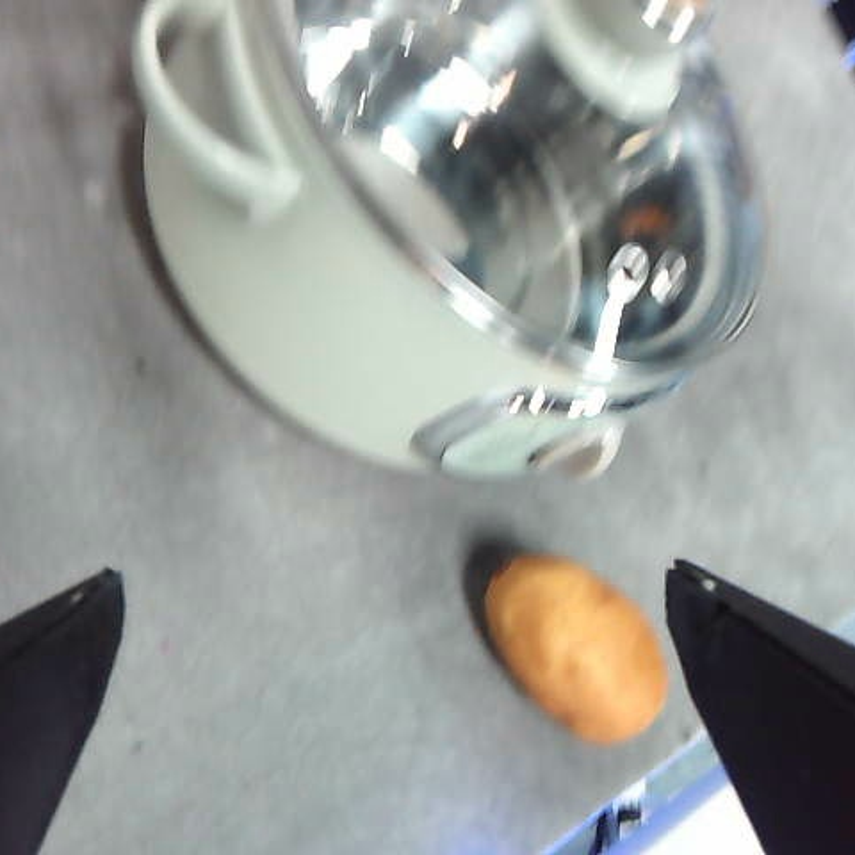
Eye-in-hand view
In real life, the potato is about 3.9 inches long.
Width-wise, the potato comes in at 2.6 inches.
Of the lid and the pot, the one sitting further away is the lid.
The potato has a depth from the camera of 14.2 inches.
